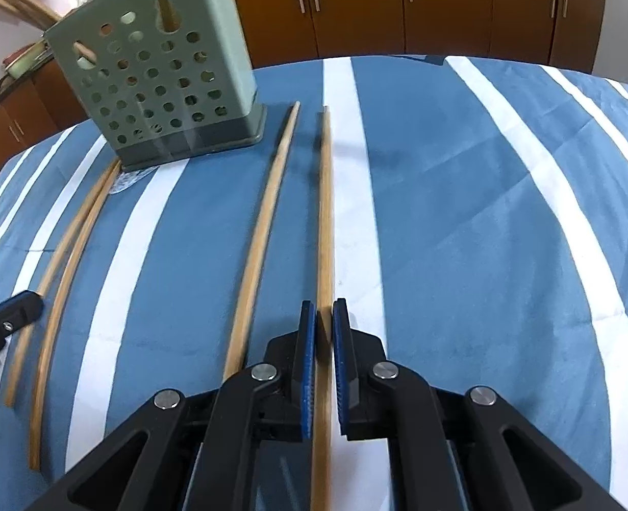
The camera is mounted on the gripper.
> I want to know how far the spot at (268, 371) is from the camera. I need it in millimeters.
79 millimeters or so.
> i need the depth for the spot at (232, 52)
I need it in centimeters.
Estimated at 16.2 centimeters.
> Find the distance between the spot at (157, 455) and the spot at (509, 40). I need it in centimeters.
approx 165.2 centimeters
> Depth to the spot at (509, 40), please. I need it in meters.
Roughly 0.980 meters.
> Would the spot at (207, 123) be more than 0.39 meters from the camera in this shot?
No
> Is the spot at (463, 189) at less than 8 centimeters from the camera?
No
